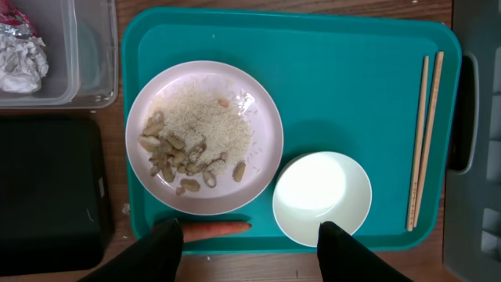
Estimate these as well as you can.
Question: I'd like to know the width of the round white plate at [214, 200].
(1) 0.397 meters
(2) 0.185 meters
Answer: 2

Question: Say the depth of the chopstick at [419, 129].
(1) 0.194 meters
(2) 0.337 meters
Answer: 2

